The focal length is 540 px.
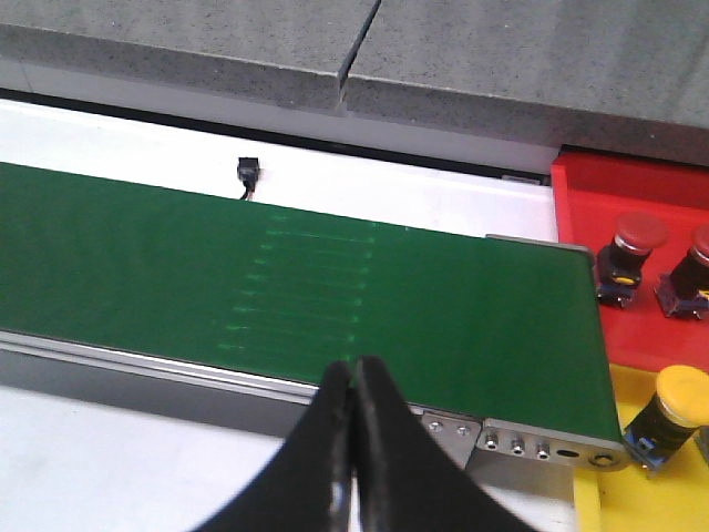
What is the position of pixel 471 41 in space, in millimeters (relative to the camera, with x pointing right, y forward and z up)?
(127, 582, 224)

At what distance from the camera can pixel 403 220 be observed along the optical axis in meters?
0.522

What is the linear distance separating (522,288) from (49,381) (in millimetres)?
324

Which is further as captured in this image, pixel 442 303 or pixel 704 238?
pixel 704 238

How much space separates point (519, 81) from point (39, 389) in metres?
0.477

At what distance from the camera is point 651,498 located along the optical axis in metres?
0.345

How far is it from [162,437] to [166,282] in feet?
0.336

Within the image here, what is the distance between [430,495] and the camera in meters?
0.067

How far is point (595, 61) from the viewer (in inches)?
22.16

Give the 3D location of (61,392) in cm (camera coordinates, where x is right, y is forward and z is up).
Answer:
(-19.7, 37.5, -9.5)

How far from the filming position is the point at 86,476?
343 millimetres

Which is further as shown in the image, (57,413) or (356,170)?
(356,170)

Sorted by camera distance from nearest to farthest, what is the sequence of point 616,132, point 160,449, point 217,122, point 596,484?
point 596,484 → point 160,449 → point 616,132 → point 217,122

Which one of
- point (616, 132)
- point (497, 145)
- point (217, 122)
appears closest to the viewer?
point (616, 132)

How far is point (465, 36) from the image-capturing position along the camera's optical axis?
1.936ft

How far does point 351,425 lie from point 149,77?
1.841 ft

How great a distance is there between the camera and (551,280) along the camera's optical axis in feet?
1.243

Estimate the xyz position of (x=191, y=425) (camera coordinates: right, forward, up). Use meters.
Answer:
(-0.108, 0.370, -0.116)

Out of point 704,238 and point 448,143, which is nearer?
point 704,238

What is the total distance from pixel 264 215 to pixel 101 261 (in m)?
0.116

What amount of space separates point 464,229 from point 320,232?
17.2 centimetres

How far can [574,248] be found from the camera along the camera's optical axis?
400 millimetres

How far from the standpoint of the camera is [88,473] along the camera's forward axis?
1.128ft
